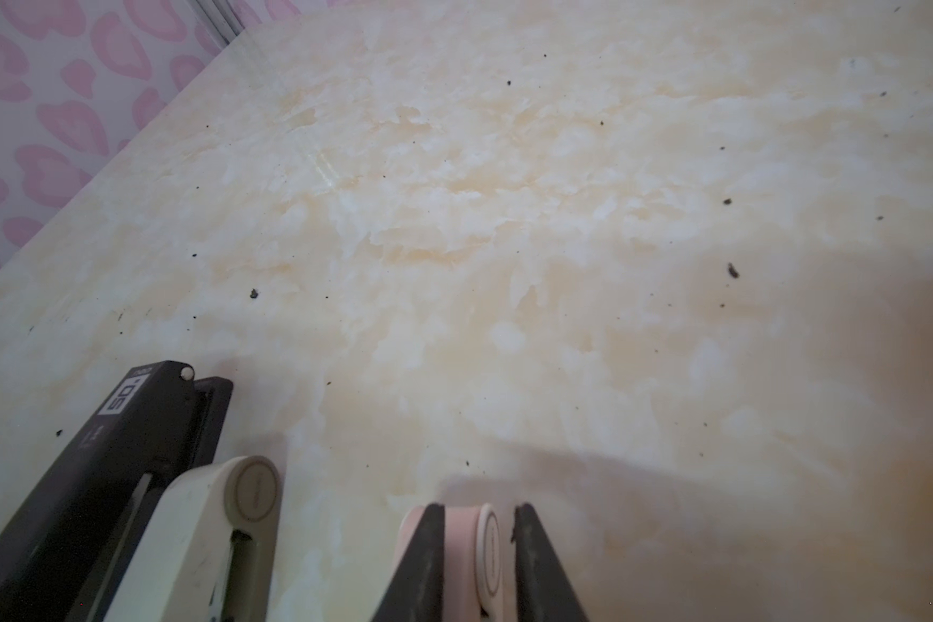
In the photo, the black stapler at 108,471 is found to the left of the gripper.
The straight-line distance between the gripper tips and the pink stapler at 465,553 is 0.9 centimeters.
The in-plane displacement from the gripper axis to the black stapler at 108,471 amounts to 13.9 centimeters to the left and 2.1 centimeters down.
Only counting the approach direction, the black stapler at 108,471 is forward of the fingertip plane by 3.7 centimeters.
